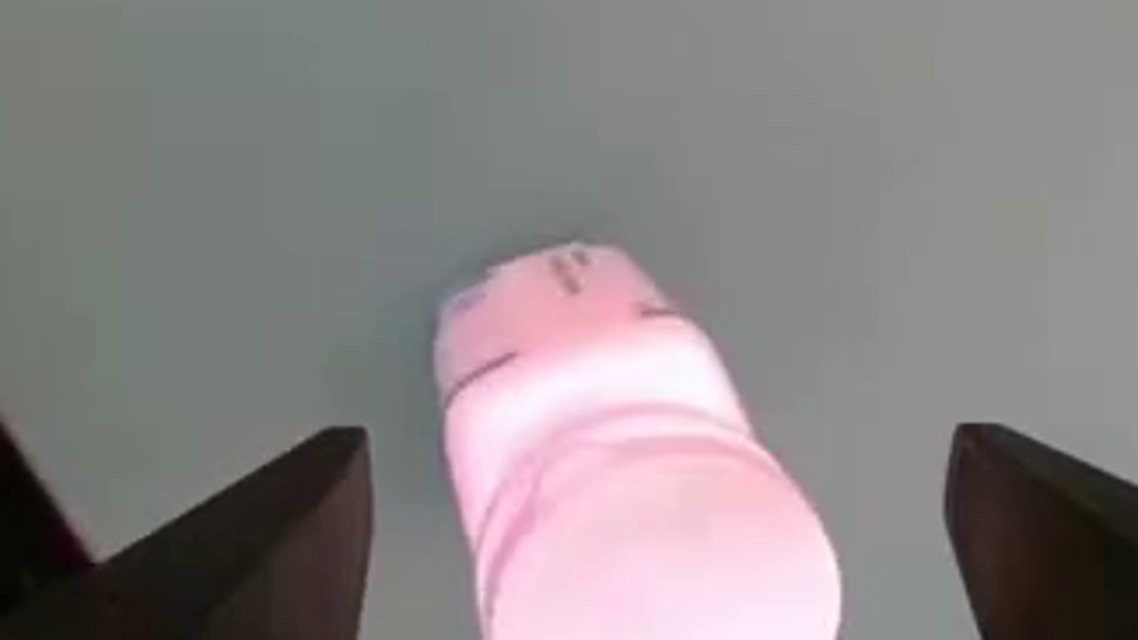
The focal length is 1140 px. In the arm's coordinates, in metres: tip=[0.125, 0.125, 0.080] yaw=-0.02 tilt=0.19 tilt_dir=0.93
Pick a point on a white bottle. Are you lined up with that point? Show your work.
White bottle: pixel (656, 564)
Going straight down, the gripper lands at: (596, 360)
Error right in the picture: about 0.003 m
Error up in the picture: about -0.017 m
Picture right, in the arm's axes = (cos(yaw), sin(yaw)) = (cos(-0.02), sin(-0.02)) = (1.000, -0.020)
Picture up, in the arm's axes = (-sin(yaw), cos(yaw)) = (0.020, 1.000)
Move = error right * picture right + error up * picture up = 0.003 * (1.000, -0.020) + (-0.017) * (0.020, 1.000) = (0.003, -0.017) m
Goal = tip + move = (0.125, 0.125) + (0.003, -0.017) = (0.128, 0.108) m
Length of the move = sqrt(0.003^2 + (-0.017)^2) = 0.017 m
Lined up (within 0.02 m)? 0.017 < 0.02, so yes
